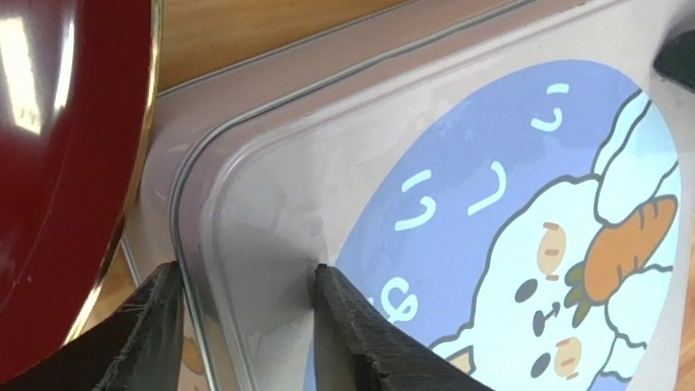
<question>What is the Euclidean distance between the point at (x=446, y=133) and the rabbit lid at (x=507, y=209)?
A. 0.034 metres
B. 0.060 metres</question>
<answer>A.</answer>
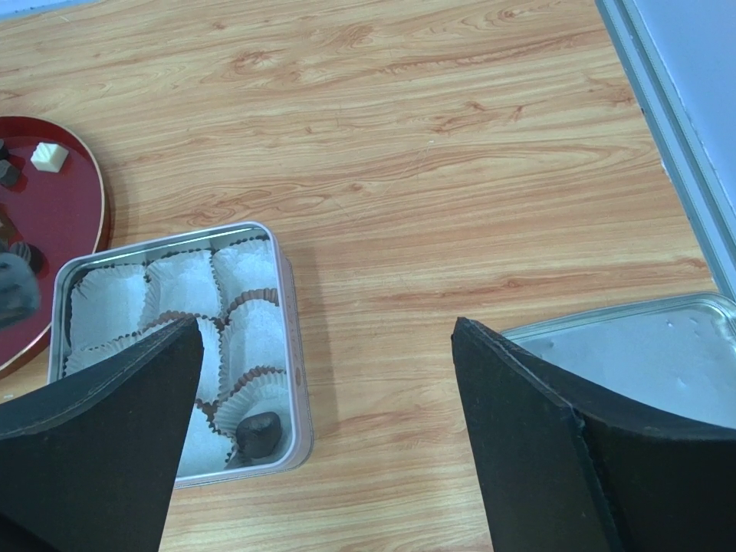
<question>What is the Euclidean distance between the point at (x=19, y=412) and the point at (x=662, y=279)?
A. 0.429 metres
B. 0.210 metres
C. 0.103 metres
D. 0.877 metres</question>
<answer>A.</answer>
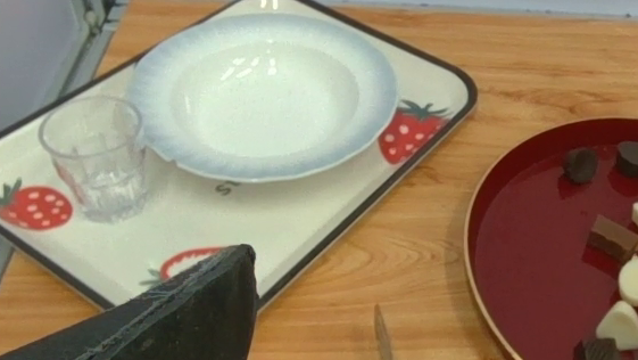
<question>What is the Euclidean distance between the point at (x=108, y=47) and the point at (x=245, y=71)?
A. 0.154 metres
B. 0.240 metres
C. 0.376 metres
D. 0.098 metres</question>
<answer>A.</answer>
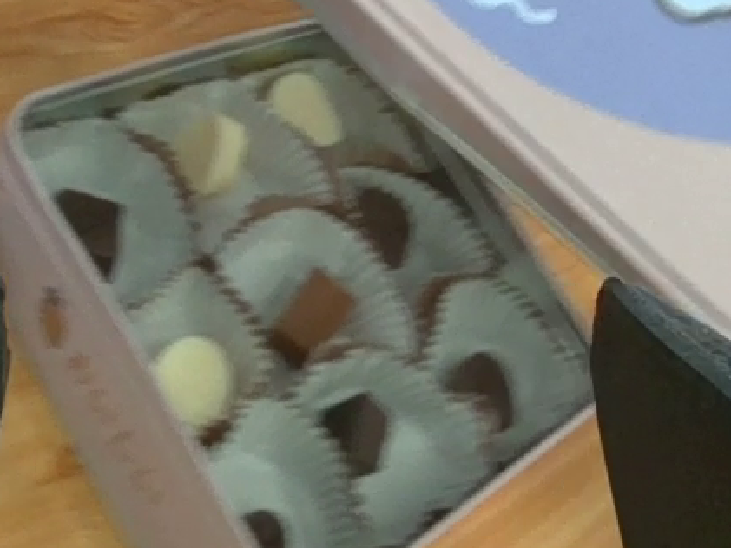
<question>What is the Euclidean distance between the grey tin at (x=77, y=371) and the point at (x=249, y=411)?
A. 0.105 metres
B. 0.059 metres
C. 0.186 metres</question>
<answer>B.</answer>
